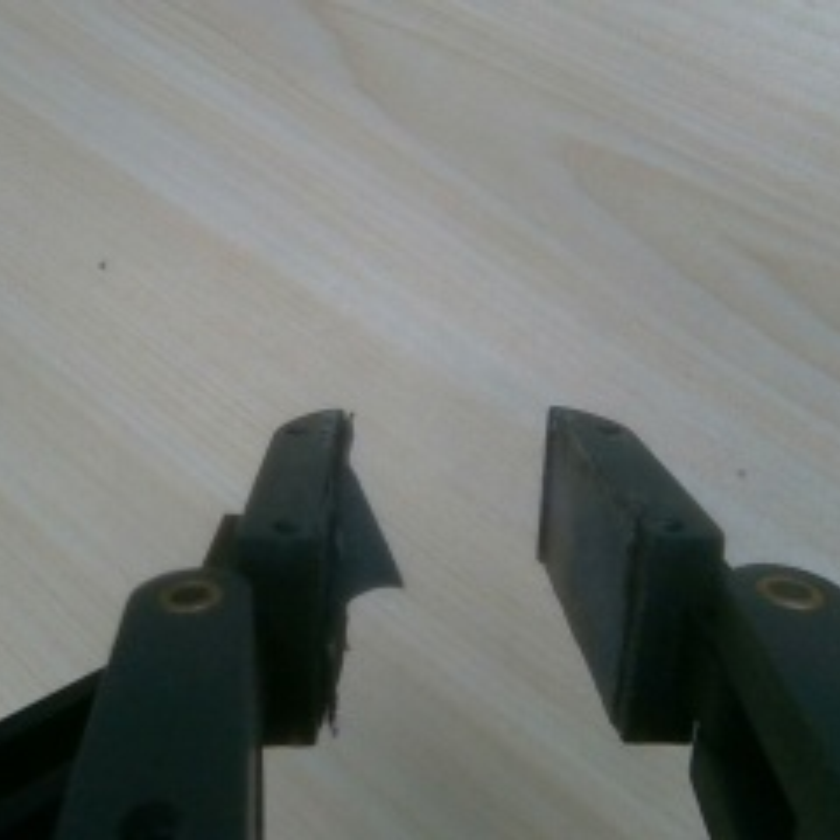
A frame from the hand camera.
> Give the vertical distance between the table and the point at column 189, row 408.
0.0 cm
